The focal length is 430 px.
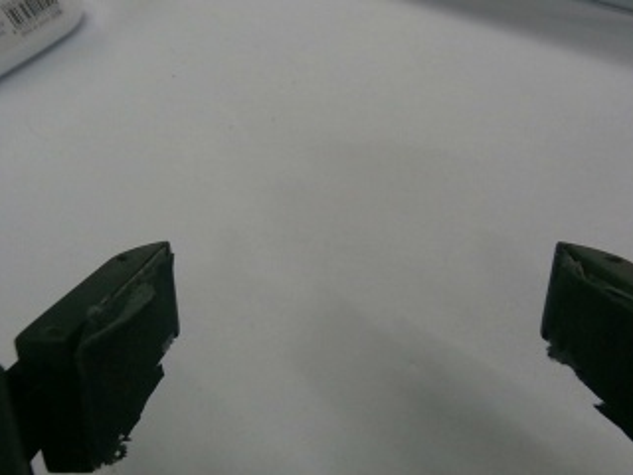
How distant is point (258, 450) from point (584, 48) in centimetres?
22.2

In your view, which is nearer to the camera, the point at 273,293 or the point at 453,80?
the point at 273,293

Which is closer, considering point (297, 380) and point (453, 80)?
point (297, 380)

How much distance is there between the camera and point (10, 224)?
0.569ft

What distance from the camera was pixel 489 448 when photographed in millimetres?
118

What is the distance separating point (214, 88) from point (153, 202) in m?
0.07

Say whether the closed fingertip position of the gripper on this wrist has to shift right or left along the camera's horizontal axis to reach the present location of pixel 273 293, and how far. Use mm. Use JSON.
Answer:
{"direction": "left", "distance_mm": 25}

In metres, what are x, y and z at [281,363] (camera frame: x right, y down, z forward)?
(-0.011, 0.040, 0.136)

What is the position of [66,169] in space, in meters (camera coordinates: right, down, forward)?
(-0.109, -0.030, 0.187)

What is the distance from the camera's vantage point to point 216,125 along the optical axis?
7.58 inches

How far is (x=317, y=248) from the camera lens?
15.6cm

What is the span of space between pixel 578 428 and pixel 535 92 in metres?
0.14

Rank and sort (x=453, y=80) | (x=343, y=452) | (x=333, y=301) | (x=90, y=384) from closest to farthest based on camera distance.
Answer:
(x=90, y=384) → (x=343, y=452) → (x=333, y=301) → (x=453, y=80)

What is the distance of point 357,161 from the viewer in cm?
17.6

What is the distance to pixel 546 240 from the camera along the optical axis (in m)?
0.15

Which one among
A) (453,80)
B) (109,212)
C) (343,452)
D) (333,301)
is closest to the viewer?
(343,452)

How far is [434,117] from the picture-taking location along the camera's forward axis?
185mm

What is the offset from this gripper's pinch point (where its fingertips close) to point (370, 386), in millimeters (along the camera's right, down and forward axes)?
(6, 39, 17)

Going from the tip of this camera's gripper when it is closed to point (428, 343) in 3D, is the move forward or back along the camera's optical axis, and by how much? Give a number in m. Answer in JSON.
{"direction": "forward", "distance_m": 0.023}

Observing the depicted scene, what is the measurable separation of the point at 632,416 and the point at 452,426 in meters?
0.06

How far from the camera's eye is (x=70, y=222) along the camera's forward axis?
0.17 metres

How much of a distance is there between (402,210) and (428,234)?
14mm

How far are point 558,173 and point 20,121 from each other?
24.0 cm

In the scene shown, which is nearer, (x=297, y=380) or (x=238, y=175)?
(x=297, y=380)

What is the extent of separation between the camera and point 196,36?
0.23 metres

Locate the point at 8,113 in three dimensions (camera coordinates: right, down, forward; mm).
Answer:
(-150, -60, 209)

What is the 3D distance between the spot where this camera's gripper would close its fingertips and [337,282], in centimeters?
3.8
